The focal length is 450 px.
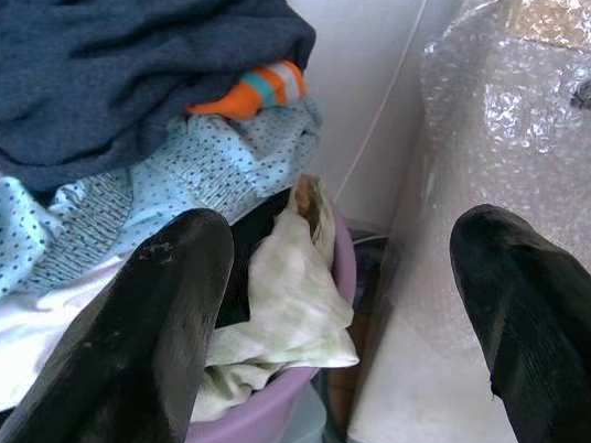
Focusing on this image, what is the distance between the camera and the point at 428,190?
0.375m

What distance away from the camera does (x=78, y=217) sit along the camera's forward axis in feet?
0.721

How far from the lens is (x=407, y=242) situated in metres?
0.427

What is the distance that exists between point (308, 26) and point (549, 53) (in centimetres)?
15.9

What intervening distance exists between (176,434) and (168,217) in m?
0.180

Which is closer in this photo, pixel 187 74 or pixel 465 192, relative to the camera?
pixel 187 74

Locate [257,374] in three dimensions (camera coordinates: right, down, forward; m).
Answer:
(-0.023, 0.095, 0.283)

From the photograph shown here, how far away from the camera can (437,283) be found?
1.324 ft

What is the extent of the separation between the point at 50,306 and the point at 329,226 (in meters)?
0.210

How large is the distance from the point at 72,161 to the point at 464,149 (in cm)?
26.1

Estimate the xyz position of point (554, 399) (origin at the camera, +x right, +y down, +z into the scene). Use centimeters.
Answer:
(3.7, 2.6, 6.4)

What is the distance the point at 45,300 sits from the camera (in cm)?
21.8

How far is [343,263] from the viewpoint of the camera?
0.357m

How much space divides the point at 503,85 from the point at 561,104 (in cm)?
3.9

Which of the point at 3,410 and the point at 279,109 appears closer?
the point at 3,410

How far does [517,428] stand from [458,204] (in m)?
0.297

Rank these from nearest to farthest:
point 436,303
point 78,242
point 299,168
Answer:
point 78,242 → point 299,168 → point 436,303

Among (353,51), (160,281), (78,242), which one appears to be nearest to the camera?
(160,281)

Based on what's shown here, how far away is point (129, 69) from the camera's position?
216mm

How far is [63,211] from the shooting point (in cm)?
21.6

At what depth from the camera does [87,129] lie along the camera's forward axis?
207 mm

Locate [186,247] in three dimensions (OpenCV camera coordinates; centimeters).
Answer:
(-1.9, 0.4, 8.0)

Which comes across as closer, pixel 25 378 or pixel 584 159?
pixel 25 378
